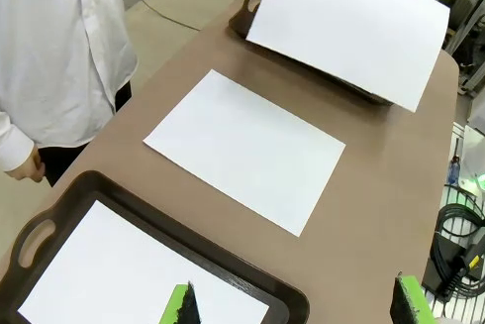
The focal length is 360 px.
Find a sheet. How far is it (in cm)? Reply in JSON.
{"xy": [110, 280], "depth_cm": 44.4}
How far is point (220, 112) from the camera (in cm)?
62.6
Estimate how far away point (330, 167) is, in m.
0.624
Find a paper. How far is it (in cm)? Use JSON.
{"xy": [250, 149], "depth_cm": 60.4}
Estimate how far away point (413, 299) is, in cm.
11.7
